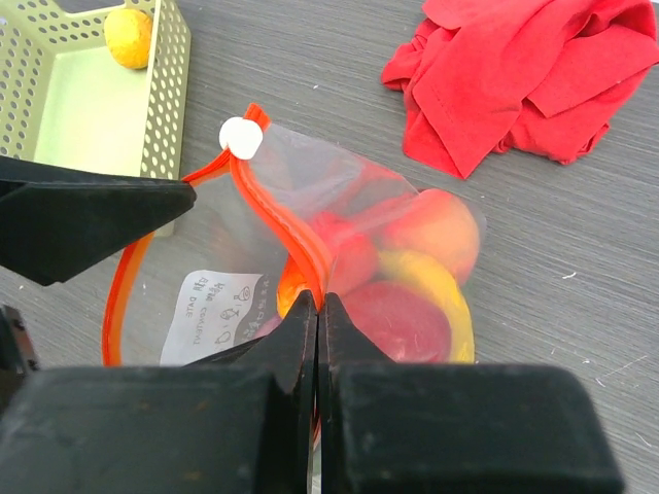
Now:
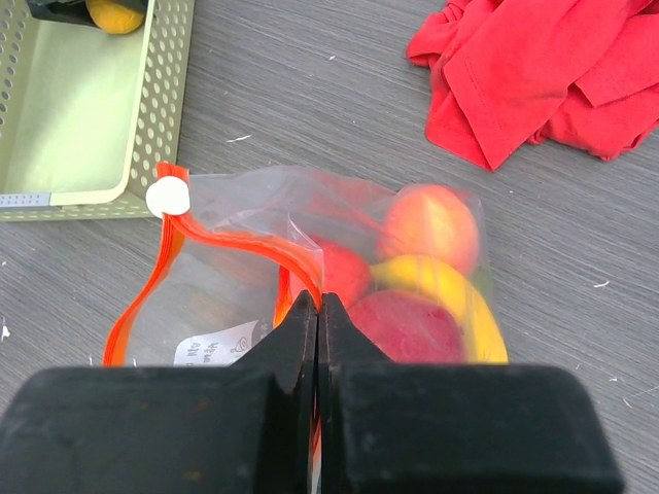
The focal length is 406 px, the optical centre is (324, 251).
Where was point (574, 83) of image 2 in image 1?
[526, 98]
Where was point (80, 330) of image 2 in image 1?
[93, 345]
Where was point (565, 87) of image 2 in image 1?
[519, 102]
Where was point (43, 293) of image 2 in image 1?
[58, 312]
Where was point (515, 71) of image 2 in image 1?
[474, 90]
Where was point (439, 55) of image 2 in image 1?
[409, 79]
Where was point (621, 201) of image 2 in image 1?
[582, 199]
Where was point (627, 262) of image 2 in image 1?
[591, 254]
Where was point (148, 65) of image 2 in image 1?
[151, 101]
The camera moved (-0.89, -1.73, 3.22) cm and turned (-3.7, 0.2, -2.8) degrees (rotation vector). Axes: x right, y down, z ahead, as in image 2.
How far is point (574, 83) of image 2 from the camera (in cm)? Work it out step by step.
In image 1: (526, 98)
Lens distortion: small
Without the rotation = (526, 98) rotated by (3.7, -0.2, 2.8) degrees = (538, 78)
Disparity in x = 538 - 574 = -36 px
Pixels from centre = 538 - 324 = 214 px
Depth = (focal length × move right - pixels from centre × move ahead) / disparity = (406 × (-0.89) - 214 × 3.22) / (-36) = (-361.34 - 689.08) / (-36) = -1050.42 / (-36) = 29.2 cm
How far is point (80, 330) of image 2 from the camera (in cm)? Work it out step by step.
In image 1: (93, 345)
Lens distortion: small
Without the rotation = (93, 345) rotated by (3.7, -0.2, 2.8) degrees = (90, 307)
Disparity in y = 307 - 330 = -23 px
Pixels from centre = 307 - 251 = 56 px
Depth = (focal length × move down - pixels from centre × move ahead) / disparity = (406 × (-1.73) - 56 × 3.22) / (-23) = (-702.38 - 180.32) / (-23) = -882.7 / (-23) = 38.4 cm
